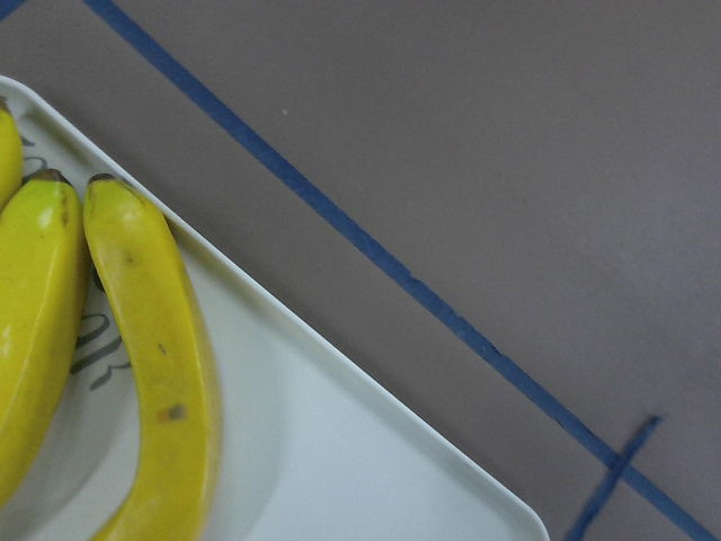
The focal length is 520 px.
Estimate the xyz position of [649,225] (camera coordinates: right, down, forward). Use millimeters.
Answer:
(175, -29, 317)

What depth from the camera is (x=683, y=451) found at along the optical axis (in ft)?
1.009

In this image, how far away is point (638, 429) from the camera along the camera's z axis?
30.2 centimetres

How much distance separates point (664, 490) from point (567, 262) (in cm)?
14.4

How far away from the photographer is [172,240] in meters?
0.229

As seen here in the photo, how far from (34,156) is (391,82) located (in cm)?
18.0

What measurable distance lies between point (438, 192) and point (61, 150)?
0.188 m

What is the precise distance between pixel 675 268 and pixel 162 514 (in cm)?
30.8

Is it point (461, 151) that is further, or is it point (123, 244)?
point (461, 151)

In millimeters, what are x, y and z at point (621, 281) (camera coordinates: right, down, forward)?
(153, 5, 309)

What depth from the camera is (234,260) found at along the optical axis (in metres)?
0.259

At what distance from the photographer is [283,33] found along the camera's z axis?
0.275 metres

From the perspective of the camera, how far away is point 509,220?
29.6 centimetres

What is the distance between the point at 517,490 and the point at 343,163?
198mm

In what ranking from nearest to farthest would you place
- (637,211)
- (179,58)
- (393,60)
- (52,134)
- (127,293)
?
(127,293) → (52,134) → (179,58) → (393,60) → (637,211)

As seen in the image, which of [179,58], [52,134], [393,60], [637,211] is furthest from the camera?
[637,211]

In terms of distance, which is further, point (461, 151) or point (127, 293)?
point (461, 151)

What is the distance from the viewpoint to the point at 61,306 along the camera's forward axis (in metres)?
0.206

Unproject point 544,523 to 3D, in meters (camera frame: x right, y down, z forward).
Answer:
(0.099, 0.135, 0.283)

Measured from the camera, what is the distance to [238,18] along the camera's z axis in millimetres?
270

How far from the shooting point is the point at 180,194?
0.256 meters

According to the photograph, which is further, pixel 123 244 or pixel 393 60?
pixel 393 60

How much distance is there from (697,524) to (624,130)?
0.238m
